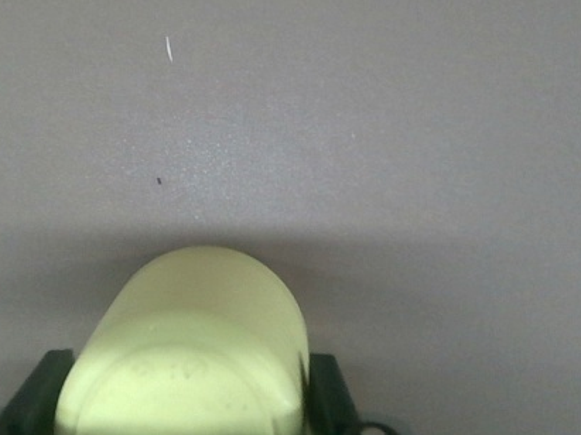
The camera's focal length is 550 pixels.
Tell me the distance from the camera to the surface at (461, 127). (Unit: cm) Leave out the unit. 21.1
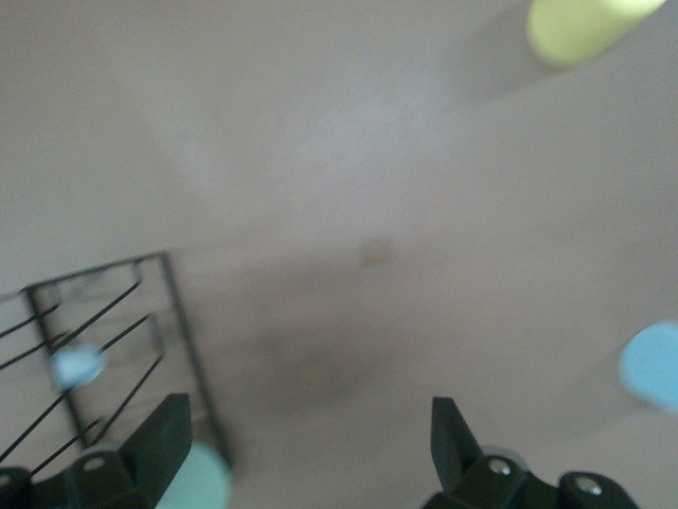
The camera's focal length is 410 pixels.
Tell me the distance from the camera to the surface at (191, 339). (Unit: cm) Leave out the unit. 38.7
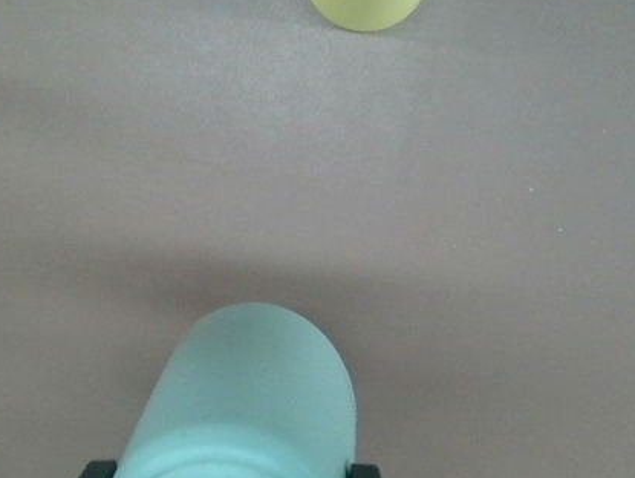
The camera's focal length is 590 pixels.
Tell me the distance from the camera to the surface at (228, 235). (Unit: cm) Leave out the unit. 37.1
